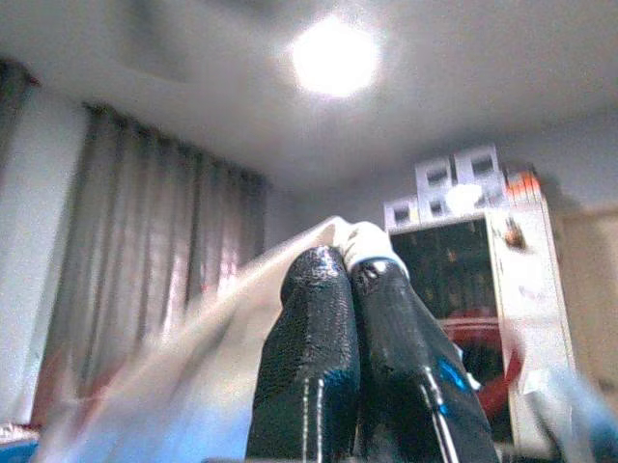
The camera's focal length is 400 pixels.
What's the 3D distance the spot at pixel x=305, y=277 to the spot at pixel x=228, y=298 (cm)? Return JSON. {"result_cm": 5.1}
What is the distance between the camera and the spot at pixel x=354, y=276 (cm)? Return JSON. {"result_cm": 8.2}
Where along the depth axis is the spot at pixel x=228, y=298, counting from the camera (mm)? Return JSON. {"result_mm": 120}
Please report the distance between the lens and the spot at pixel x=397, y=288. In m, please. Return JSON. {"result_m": 0.074}
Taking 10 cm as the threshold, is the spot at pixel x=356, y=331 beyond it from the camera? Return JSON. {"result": false}
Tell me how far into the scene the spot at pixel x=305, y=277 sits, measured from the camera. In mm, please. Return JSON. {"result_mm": 76}
